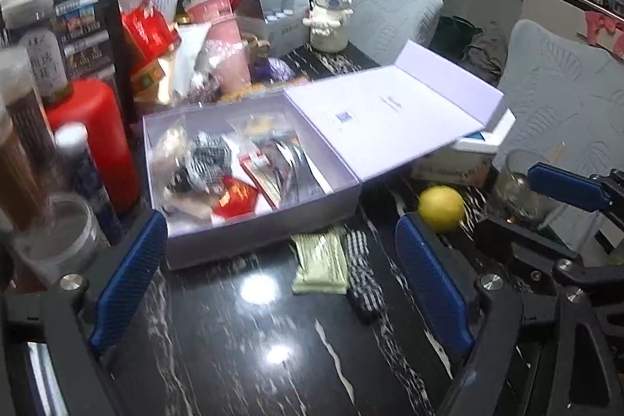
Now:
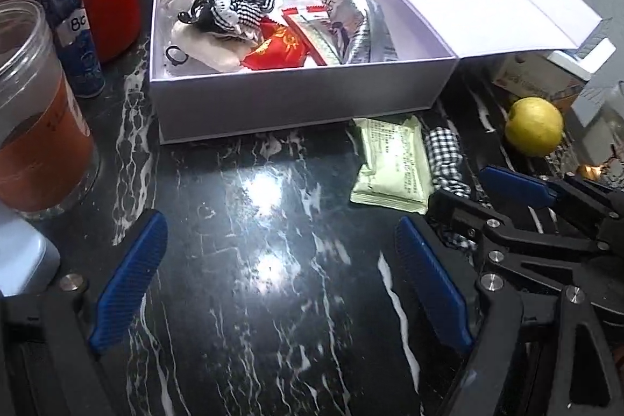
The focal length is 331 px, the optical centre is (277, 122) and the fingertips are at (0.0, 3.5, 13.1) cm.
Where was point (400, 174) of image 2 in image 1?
[325, 268]
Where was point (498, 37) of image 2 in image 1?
[405, 145]
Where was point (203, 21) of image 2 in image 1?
[183, 187]
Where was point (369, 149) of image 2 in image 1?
[302, 256]
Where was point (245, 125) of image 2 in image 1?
[221, 251]
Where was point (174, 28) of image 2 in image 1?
[165, 192]
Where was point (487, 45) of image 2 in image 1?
[395, 157]
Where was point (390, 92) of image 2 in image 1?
[317, 214]
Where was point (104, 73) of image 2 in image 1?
[121, 222]
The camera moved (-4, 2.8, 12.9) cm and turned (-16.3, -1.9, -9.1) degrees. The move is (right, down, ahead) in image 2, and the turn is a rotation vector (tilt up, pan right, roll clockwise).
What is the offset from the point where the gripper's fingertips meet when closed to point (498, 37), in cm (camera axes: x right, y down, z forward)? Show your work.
Match in image 1: (405, 145)
Lens distortion: too large to triangulate
Estimated depth ≈ 24.8 cm
Right of the camera ≈ 20.3 cm
Down from the camera ≈ -7.9 cm
From the fingertips = (right, down, depth) - fingertips = (20.3, -7.9, 24.8) - (0.0, 3.5, 13.1) = (20.3, -11.4, 11.7) cm
Is that point where the fingertips would close? no
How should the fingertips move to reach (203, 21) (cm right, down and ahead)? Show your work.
Match in image 1: (183, 187)
Lens distortion: too large to triangulate
Estimated depth ≈ 23.2 cm
Right of the camera ≈ -5.5 cm
Down from the camera ≈ -7.5 cm
From the fingertips = (right, down, depth) - fingertips = (-5.5, -7.5, 23.2) - (0.0, 3.5, 13.1) = (-5.5, -11.0, 10.1) cm
Is that point where the fingertips would close? no
